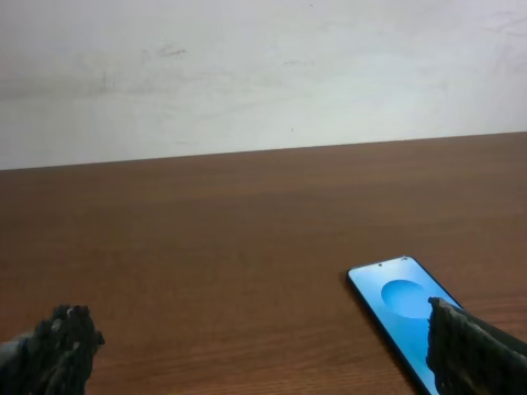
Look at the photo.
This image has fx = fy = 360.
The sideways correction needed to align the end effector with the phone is 0.120 m to the right.
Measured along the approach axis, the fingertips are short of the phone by 0.191 m.
